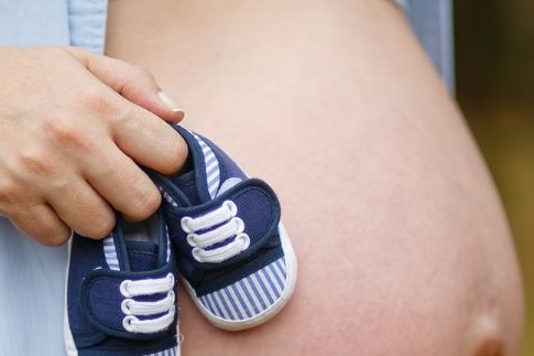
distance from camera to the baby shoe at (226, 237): 29 inches.
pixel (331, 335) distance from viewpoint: 31 inches.
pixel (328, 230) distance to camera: 32 inches.
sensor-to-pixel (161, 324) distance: 29 inches.
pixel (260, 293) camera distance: 30 inches.
